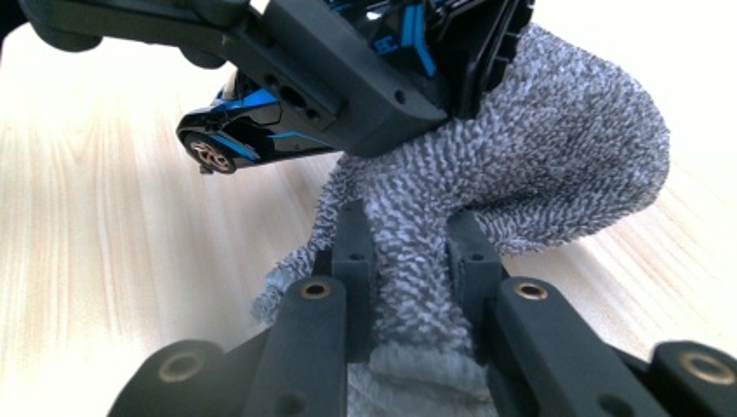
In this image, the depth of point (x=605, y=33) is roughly 24.3 centimetres.
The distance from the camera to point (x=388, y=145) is 8.9 centimetres.
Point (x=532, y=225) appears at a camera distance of 10.6 centimetres.
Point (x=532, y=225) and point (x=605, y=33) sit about 21.0 centimetres from each other.
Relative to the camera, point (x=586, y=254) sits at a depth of 16.9 centimetres.
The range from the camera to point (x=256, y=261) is 19.3 centimetres.
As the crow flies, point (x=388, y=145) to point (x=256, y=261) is 12.8 centimetres.
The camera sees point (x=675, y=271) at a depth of 15.9 centimetres.
